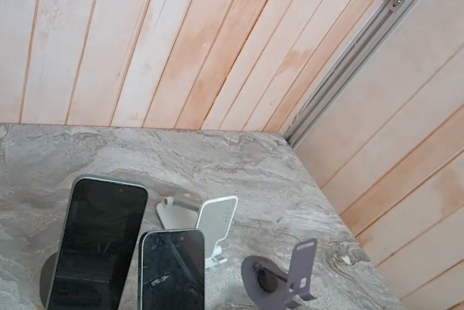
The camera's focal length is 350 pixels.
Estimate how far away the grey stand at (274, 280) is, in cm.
49.4
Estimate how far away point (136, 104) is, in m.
0.620
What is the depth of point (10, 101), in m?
0.512
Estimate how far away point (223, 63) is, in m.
0.642
